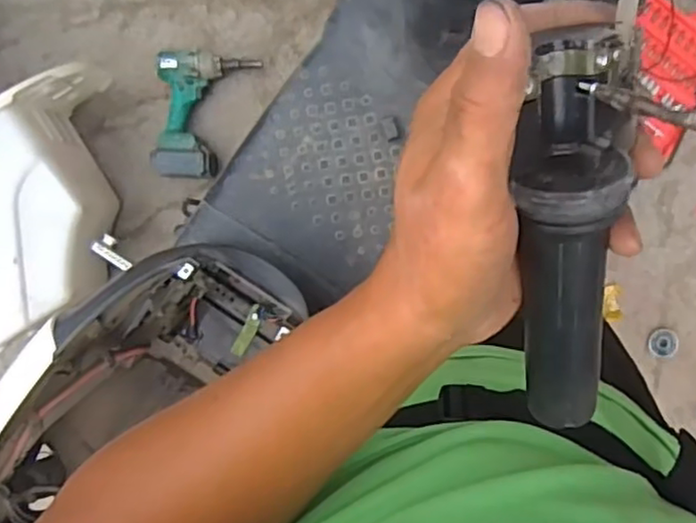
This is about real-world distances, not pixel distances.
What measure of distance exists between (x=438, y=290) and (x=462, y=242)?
0.02m

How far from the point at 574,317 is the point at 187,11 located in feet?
4.16

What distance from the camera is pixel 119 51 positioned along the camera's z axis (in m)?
1.33

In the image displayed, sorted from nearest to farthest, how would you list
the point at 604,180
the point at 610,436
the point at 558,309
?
the point at 604,180, the point at 558,309, the point at 610,436

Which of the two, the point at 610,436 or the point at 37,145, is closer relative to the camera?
the point at 610,436

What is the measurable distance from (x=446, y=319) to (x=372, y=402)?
0.197 ft

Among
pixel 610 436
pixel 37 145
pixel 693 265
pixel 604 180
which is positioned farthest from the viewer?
pixel 693 265

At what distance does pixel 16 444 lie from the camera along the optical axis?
81.1 centimetres

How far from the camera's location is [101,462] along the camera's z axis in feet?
1.02

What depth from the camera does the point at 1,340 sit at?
1.21 m

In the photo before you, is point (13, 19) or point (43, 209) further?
point (13, 19)

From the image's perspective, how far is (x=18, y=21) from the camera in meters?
1.36

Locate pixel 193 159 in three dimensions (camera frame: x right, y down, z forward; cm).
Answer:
(-29.6, -19.7, 128.0)

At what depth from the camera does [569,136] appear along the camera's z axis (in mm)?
239

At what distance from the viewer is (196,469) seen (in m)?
0.29

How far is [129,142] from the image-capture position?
1.35 metres

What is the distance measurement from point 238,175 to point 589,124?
812 mm

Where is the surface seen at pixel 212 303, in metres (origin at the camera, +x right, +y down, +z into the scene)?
(-0.212, 0.067, 1.039)

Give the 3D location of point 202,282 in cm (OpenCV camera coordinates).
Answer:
(-22.2, 3.3, 101.5)

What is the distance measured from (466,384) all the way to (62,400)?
63.1cm

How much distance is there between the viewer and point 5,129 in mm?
1131

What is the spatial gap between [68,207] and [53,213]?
0.084 feet

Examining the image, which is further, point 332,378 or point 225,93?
point 225,93
